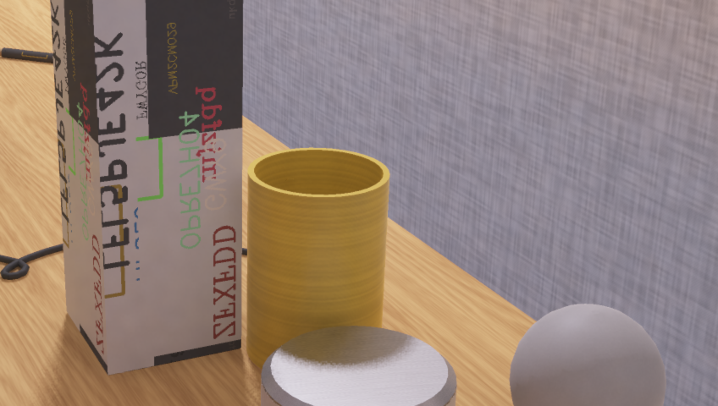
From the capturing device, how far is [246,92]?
1.523 meters

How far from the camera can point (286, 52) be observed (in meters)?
1.406

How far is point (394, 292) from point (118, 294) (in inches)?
6.79

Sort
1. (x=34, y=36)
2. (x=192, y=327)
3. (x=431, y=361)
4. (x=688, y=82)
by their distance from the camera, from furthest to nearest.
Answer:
(x=34, y=36) > (x=688, y=82) > (x=192, y=327) > (x=431, y=361)

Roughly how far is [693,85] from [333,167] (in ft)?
1.098

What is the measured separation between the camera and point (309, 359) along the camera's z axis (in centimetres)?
54.2

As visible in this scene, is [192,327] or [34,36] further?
[34,36]

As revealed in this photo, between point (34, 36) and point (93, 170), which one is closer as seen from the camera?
point (93, 170)

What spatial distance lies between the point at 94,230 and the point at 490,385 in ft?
0.663

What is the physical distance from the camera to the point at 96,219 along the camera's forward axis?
1.865 ft

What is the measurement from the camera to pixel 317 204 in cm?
56.0

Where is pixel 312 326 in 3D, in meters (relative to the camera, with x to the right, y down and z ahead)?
(-0.022, 0.058, 0.583)

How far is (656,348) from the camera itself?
52.6 centimetres

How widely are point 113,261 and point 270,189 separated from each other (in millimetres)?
80

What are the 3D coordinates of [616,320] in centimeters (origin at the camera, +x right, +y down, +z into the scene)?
(10.8, 4.9, 52.2)

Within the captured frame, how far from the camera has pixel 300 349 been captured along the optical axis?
550 mm

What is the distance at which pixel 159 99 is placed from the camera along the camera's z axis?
55.4 cm
